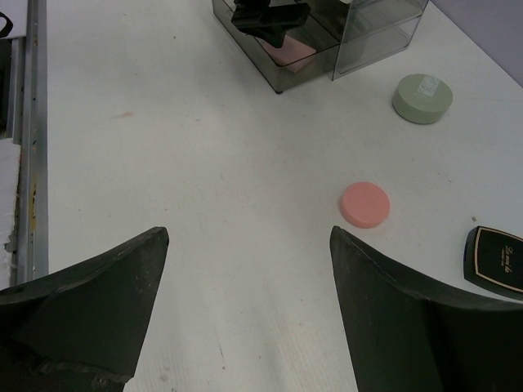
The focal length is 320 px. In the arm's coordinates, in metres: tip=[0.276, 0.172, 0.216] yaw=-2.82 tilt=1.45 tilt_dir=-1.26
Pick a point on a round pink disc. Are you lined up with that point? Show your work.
Round pink disc: at (365, 204)
Where the gripper would land if lowered vertically: (247, 323)
Offset right in the image ≈ 0.133 m
Offset up in the image ≈ 0.127 m
Image right, in the arm's axes = (cos(yaw), sin(yaw)) = (cos(-2.82), sin(-2.82)) = (-0.949, -0.316)
Image up, in the arm's axes = (-sin(yaw), cos(yaw)) = (0.316, -0.949)
Move = offset right × image right + offset up × image up = 0.133 × (-0.949, -0.316) + 0.127 × (0.316, -0.949) = (-0.086, -0.163) m
Goal = tip + move = (0.276, 0.172) + (-0.086, -0.163) = (0.190, 0.009) m
Distance to move = √((-0.086)² + (-0.163)²) = 0.184 m
Lined up (within 0.02 m)? 0.184 ≥ 0.02, so no
